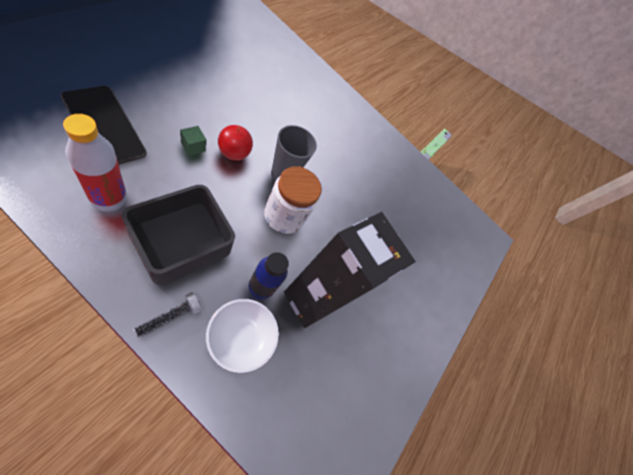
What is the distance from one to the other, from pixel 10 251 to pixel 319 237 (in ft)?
4.19

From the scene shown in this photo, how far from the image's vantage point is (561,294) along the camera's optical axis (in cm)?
210.6

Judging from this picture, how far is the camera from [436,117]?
245.2 centimetres

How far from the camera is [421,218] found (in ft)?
2.31

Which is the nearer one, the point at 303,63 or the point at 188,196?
the point at 188,196

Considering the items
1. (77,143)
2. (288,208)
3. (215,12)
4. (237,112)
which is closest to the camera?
(77,143)

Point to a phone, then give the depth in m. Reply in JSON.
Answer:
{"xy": [107, 120], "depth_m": 0.543}

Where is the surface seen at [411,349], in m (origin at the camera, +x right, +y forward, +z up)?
(0.165, 0.566, -0.193)

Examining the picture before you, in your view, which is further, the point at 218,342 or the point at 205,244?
the point at 205,244

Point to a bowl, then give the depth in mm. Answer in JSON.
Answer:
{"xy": [241, 335], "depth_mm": 478}

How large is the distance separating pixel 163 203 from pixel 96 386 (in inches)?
39.34

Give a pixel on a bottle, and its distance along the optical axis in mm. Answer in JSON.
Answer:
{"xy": [94, 163], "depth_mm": 397}

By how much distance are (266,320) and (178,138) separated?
0.36m

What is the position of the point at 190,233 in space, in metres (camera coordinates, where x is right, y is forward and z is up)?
(-0.198, 0.516, 0.007)

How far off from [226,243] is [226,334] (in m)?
0.13

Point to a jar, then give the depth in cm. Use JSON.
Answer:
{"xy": [293, 199], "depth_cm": 48.5}

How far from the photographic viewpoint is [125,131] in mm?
545

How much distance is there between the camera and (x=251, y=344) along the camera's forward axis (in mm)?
477

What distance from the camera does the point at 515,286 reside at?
6.553 feet

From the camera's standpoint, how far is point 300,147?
593 mm

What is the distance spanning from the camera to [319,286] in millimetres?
418
